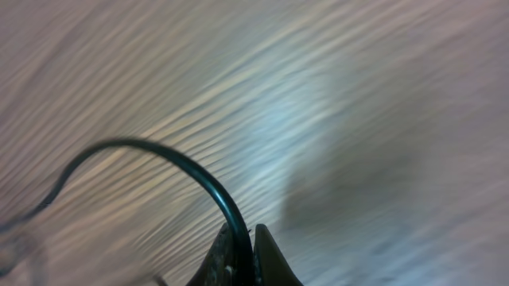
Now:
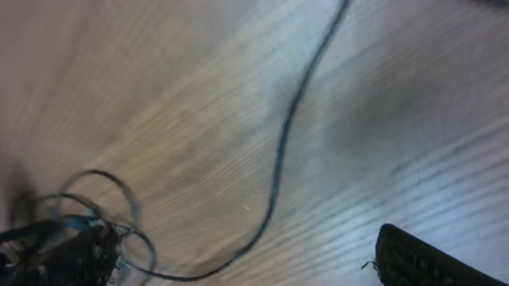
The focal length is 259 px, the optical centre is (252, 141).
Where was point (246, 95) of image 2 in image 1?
[210, 160]
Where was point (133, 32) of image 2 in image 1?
[96, 89]
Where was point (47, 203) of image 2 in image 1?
out of view
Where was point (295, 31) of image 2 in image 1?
[263, 97]
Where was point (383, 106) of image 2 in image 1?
[356, 177]
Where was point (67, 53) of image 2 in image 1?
[19, 106]
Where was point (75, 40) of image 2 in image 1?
[32, 93]
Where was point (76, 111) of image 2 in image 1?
[13, 170]
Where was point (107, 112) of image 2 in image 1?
[50, 172]
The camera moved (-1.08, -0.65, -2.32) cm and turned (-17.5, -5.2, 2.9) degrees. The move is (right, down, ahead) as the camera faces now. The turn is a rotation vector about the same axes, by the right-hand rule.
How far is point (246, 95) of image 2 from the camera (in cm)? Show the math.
Match in image 1: (210, 160)
Lens distortion: small
With the camera's turn undone = (210, 160) rotated by (17.5, 5.2, -2.9) degrees = (232, 82)
Disparity in x = 232 − 246 = -14 px
Pixels from centre = 232 − 252 = -20 px
Depth = (focal length × move right − pixels from centre × move ahead) ÷ disparity = (259 × (-1.08) − (-20) × (-2.32)) ÷ (-14) = (-279.72 − 46.4) ÷ (-14) = -326.12 ÷ (-14) = 23.3 cm
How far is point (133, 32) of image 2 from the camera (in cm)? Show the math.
Match in image 1: (96, 89)
Lens distortion: small
With the camera's turn undone = (96, 89) rotated by (17.5, 5.2, -2.9) degrees = (107, 12)
Disparity in x = 107 − 133 = -26 px
Pixels from centre = 107 − 252 = -145 px
Depth = (focal length × move right − pixels from centre × move ahead) ÷ disparity = (259 × (-1.08) − (-145) × (-2.32)) ÷ (-26) = (-279.72 − 336.4) ÷ (-26) = -616.12 ÷ (-26) = 23.7 cm
